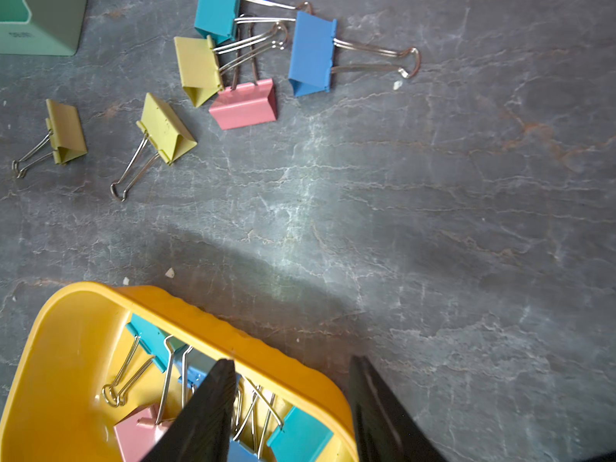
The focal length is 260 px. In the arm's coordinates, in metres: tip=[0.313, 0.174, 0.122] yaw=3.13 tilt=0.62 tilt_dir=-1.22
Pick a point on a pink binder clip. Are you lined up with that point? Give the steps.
Pink binder clip: at (245, 104)
Going straight down, the gripper lands at: (324, 314)
Offset right in the image ≈ -0.058 m
Offset up in the image ≈ 0.154 m
Image right, in the arm's axes = (cos(yaw), sin(yaw)) = (cos(3.13), sin(3.13)) = (-1.000, 0.012)
Image up, in the arm's axes = (-sin(yaw), cos(yaw)) = (-0.012, -1.000)
Move = offset right · image right + offset up · image up = -0.058 · (-1.000, 0.012) + 0.154 · (-0.012, -1.000) = (0.056, -0.155) m
New position = tip + move = (0.313, 0.174) + (0.056, -0.155) = (0.369, 0.019) m
Distance to move = √(0.056² + (-0.155)²) = 0.165 m
Lined up (within 0.02 m)? 0.165 ≥ 0.02, so no
